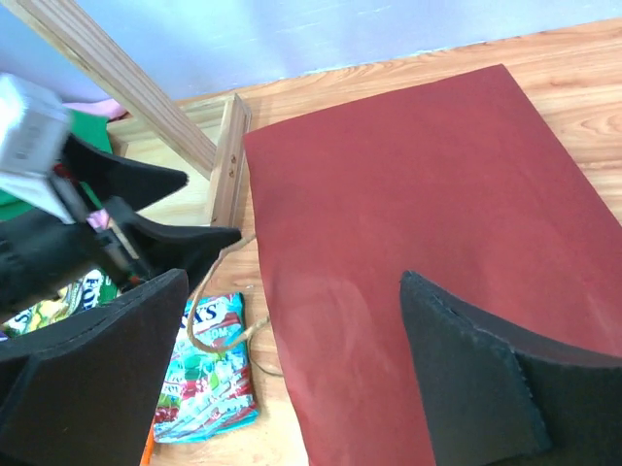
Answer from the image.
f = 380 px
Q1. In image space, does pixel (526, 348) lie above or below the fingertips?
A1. below

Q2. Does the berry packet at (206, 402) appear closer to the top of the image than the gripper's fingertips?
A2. no

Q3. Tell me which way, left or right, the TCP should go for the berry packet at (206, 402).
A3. left

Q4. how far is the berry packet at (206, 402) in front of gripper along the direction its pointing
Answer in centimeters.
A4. 4.9

